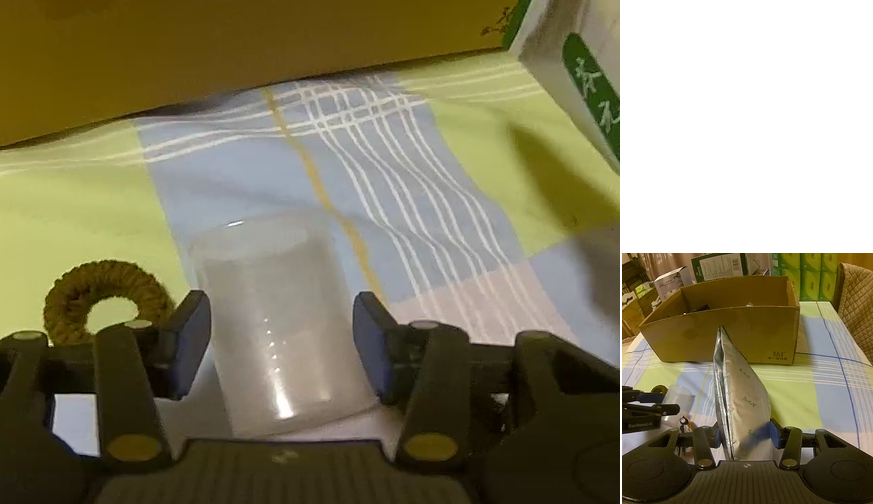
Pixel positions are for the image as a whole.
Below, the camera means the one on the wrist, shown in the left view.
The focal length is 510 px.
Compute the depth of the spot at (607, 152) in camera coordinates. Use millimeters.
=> I'd estimate 159 millimeters.
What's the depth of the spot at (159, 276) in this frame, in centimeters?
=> It's about 19 centimeters away.
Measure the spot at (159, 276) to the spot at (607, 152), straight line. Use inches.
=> Straight line: 7 inches.
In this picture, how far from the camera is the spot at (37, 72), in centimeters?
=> The spot at (37, 72) sits about 18 centimeters away.
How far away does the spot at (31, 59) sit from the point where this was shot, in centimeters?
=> Maybe 17 centimeters.
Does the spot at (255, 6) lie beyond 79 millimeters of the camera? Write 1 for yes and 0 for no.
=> 1
